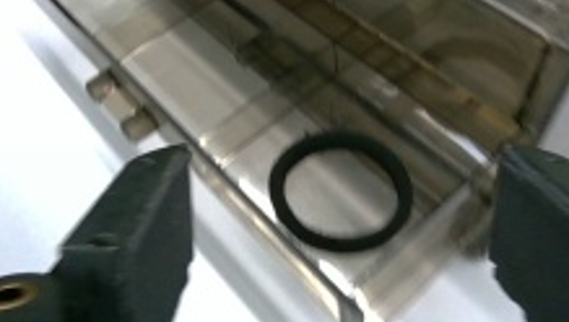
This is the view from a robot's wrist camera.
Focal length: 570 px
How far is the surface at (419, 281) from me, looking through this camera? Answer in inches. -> 6.4
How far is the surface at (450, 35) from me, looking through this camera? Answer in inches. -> 6.0
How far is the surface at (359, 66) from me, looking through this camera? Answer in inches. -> 7.8
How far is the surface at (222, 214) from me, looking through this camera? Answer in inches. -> 9.1
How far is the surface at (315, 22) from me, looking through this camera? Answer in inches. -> 8.1
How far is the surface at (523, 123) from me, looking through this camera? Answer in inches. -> 5.8
